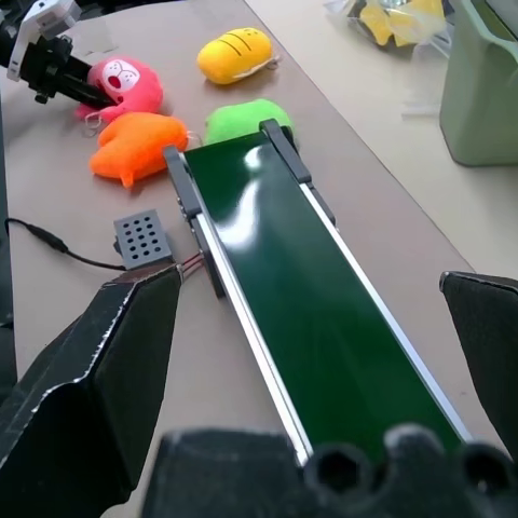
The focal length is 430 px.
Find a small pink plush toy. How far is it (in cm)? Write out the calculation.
Pixel: (131, 83)
Endpoints: (97, 86), (162, 99)
Span in the image = √((162 − 97)² + (99 − 86)²) = 66 px
Actual span ≈ 7.3 cm
Depth = focal length × actual span / span in the image = 430 × 7.3 / 66 = 47.6 cm
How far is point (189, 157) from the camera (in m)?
0.369
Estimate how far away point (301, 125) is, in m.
0.491
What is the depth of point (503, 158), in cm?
43.1
